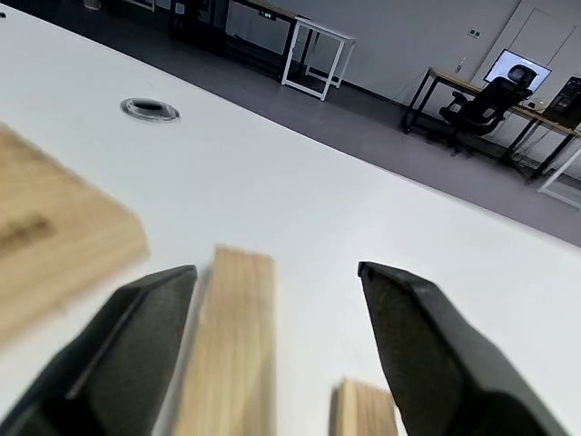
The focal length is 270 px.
1. From the camera, how far is pixel 96,321?
(1) 2.9 cm
(2) 6.1 cm
(2)
2. How far off is pixel 145,90 from whoever took this picture?
(1) 226.0 cm
(2) 61.5 cm
(3) 117.8 cm
(4) 32.0 cm
(4)
3. Compared with pixel 296,171, is pixel 260,223 closer to the camera?
(1) Yes
(2) No
(1)
